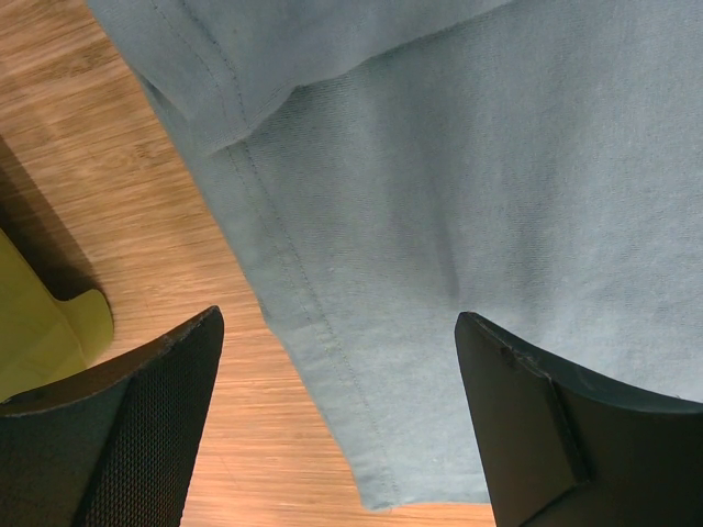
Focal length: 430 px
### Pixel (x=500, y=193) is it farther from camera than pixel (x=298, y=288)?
nope

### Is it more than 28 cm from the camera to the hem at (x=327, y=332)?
nope

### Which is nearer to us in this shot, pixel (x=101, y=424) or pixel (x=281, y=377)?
pixel (x=101, y=424)

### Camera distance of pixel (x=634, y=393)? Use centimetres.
roughly 7.8 cm

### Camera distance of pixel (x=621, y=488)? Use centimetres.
roughly 6.4 cm

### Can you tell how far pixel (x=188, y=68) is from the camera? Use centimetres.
roughly 12.6 cm

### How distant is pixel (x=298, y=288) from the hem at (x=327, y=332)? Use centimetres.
roughly 2.5 cm

